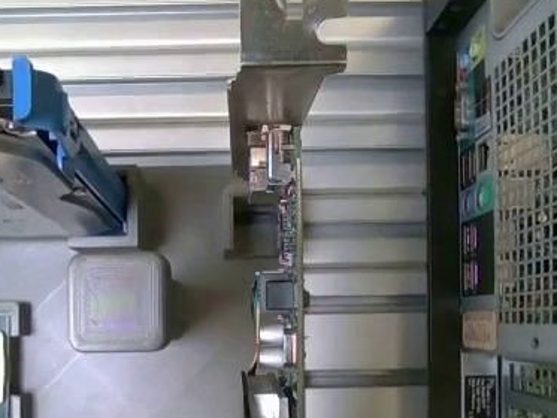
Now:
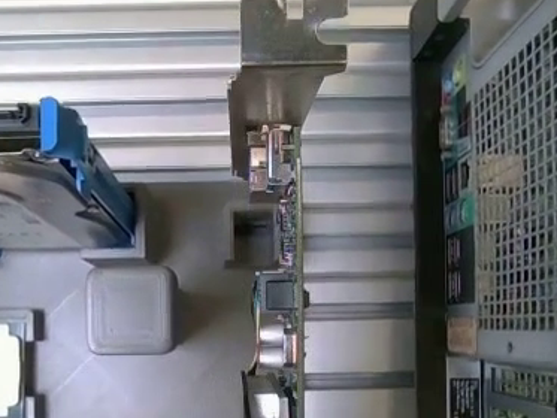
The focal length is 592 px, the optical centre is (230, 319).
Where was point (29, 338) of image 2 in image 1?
[14, 332]
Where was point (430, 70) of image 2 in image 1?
[445, 45]
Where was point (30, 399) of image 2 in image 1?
[16, 398]
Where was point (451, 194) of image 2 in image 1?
[467, 179]
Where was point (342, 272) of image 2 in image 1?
[347, 262]
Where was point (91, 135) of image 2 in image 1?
[82, 114]
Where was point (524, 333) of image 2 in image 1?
[553, 328]
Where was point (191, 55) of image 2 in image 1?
[188, 31]
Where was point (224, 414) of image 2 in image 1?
[223, 414]
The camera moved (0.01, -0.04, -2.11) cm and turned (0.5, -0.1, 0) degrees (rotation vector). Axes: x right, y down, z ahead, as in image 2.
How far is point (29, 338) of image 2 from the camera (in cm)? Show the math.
Same point in image 1: (14, 332)
Lens distortion: small
With the camera's turn undone = (14, 332) rotated by (-0.5, 0.1, 0) degrees = (15, 337)
Disparity in x = 15 − 29 = -14 px
Pixels from centre = 15 − 230 = -215 px
Depth = (focal length × move right − pixels from centre × move ahead) ÷ disparity = (592 × 0.01 − (-215) × (-2.11)) ÷ (-14) = (5.92 − 453.65) ÷ (-14) = -447.73 ÷ (-14) = 32.0 cm
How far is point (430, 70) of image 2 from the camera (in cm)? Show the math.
Same point in image 1: (445, 45)
Lens distortion: small
With the camera's turn undone = (445, 45) rotated by (-0.5, 0.1, 0) degrees = (445, 51)
Disparity in y = 51 − 70 = -19 px
Pixels from centre = 51 − 319 = -268 px
Depth = (focal length × move down − pixels from centre × move ahead) ÷ disparity = (592 × (-0.04) − (-268) × (-2.11)) ÷ (-19) = (-23.68 − 565.48) ÷ (-19) = -589.16 ÷ (-19) = 31.0 cm
